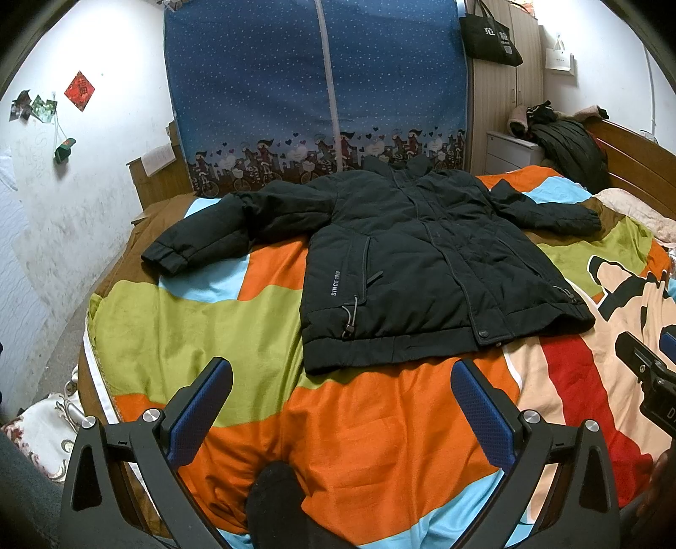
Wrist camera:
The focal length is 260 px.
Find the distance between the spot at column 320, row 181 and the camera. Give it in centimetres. About 67.2 centimetres from the camera.
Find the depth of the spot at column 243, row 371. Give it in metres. I'd say 0.278 metres.
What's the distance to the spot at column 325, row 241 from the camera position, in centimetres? Close to 47.2 centimetres.
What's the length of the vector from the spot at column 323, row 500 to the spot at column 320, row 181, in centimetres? 68.9 centimetres
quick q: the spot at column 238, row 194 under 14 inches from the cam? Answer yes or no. No.
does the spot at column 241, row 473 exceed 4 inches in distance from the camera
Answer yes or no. Yes.
